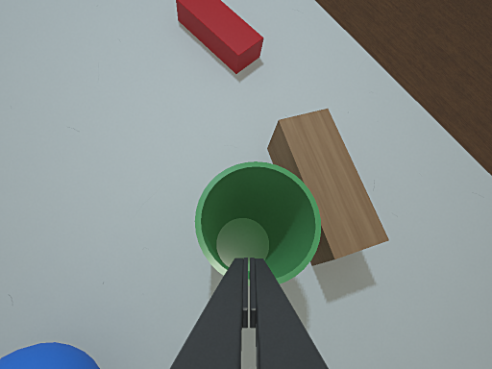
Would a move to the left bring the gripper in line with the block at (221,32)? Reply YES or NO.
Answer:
YES.
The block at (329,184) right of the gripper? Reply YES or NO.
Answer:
YES.
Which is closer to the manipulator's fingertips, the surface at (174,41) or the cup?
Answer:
The cup.
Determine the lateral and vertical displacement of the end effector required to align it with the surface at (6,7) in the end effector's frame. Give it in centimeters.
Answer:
22.3 cm to the left / 13.5 cm up.
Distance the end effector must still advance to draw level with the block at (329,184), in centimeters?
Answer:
About 7.5 cm.
